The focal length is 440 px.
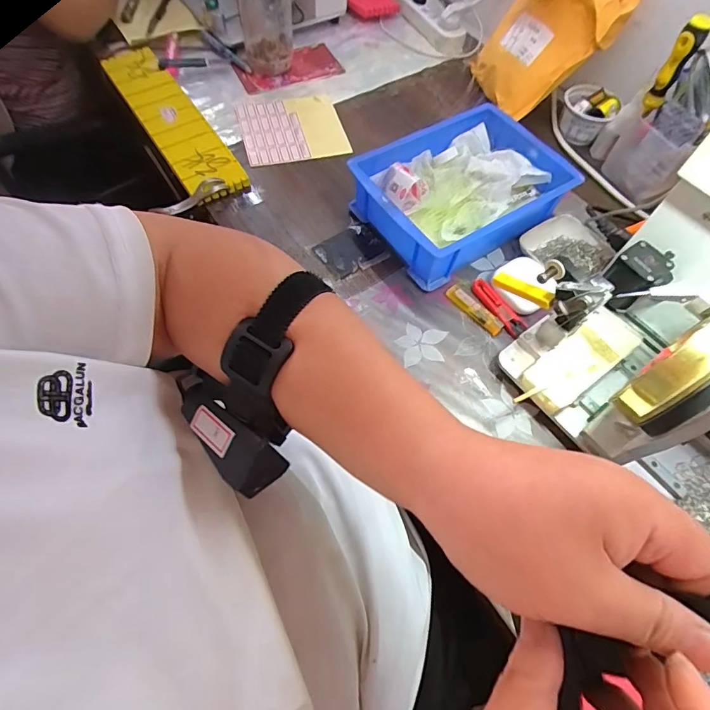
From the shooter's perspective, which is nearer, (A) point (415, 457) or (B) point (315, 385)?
(A) point (415, 457)

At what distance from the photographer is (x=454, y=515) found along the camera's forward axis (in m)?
0.178

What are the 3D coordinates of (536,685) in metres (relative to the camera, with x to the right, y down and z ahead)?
(0.068, 0.125, 0.167)

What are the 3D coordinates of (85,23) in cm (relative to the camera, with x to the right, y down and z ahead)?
(-51.9, -63.8, 85.5)

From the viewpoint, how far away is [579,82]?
2.197 ft

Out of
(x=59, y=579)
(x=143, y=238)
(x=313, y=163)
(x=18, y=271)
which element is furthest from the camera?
(x=313, y=163)

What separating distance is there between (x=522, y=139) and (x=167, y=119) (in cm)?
53.1

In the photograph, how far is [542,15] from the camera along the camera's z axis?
639 mm

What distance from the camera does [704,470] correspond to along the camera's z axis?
429 mm

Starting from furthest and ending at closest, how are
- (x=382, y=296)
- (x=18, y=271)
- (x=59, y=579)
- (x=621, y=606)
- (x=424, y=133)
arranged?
1. (x=424, y=133)
2. (x=382, y=296)
3. (x=18, y=271)
4. (x=59, y=579)
5. (x=621, y=606)

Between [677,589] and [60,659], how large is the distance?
0.809ft

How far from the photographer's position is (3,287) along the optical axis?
204 millimetres

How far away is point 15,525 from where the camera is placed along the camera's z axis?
7.00 inches

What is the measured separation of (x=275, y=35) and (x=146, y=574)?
95.9cm

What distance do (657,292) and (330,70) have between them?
0.692m

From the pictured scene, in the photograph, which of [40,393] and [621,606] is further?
[40,393]

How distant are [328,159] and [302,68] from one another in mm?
231

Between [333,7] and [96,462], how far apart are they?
36.98 inches

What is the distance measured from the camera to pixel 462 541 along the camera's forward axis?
0.576ft

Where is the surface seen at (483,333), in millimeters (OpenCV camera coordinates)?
(150, -25, 520)

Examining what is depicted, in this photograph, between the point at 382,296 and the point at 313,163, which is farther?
the point at 313,163

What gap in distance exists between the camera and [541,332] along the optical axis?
1.560 ft

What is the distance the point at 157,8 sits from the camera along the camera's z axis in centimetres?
91.0
